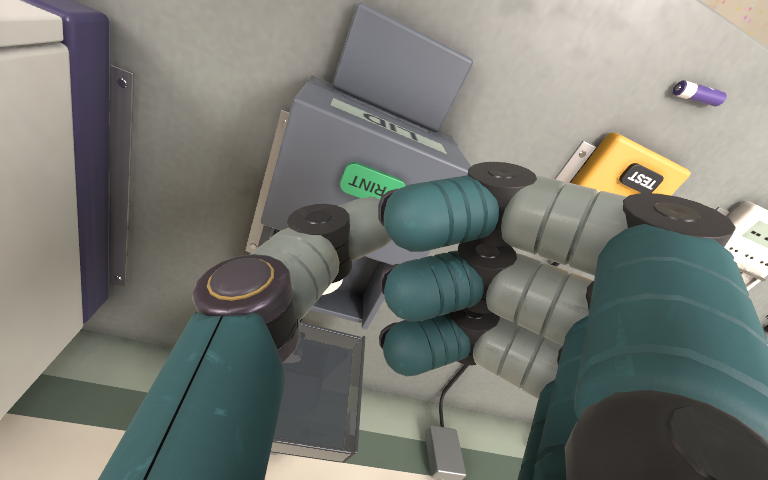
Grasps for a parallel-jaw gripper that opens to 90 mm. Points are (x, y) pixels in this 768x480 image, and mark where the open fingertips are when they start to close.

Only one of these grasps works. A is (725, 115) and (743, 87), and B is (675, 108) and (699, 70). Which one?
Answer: B

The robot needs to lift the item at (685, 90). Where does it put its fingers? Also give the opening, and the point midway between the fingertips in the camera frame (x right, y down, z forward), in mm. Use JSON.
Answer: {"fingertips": [[683, 111], [708, 72]], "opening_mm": 37, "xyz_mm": [310, -147, 343]}

